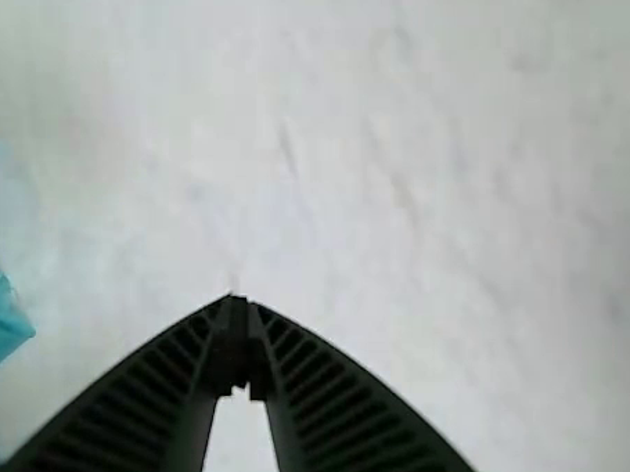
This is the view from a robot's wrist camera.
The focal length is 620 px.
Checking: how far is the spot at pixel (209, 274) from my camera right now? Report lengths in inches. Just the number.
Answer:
7.7
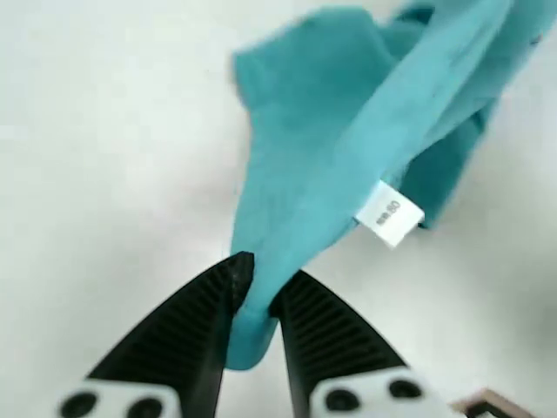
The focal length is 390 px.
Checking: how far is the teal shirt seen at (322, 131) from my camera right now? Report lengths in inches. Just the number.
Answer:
10.8
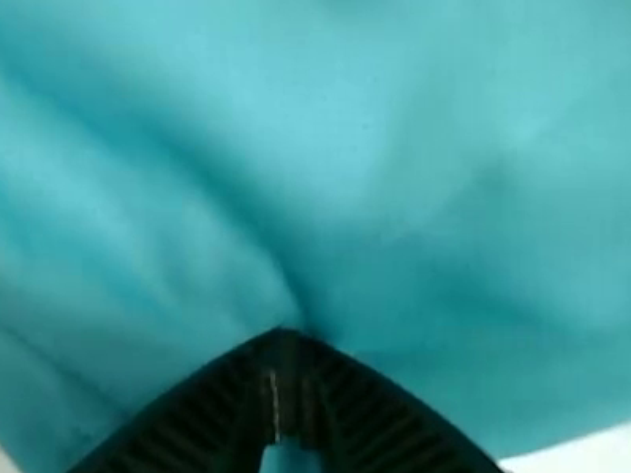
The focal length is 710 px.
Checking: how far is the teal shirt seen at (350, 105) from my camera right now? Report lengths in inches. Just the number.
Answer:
4.5
